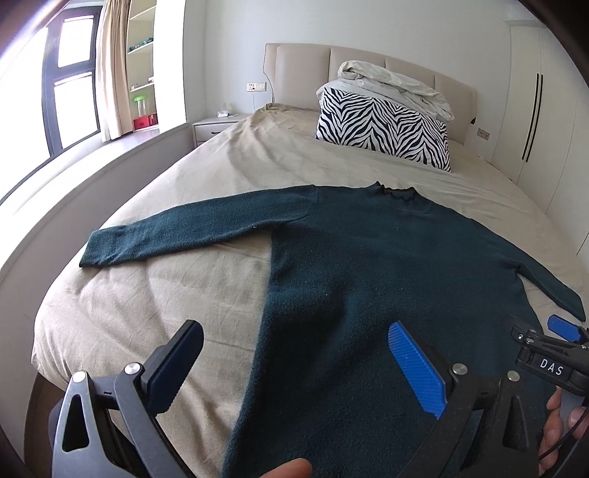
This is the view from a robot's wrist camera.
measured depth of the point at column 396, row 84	76 centimeters
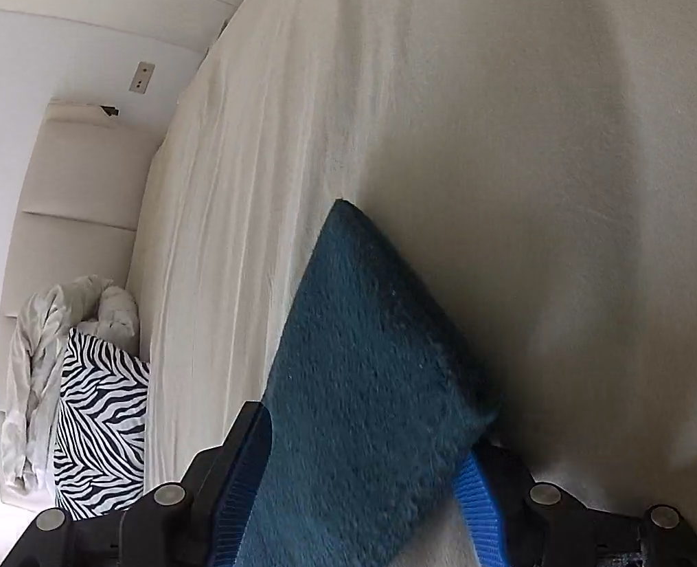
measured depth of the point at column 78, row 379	77 centimeters
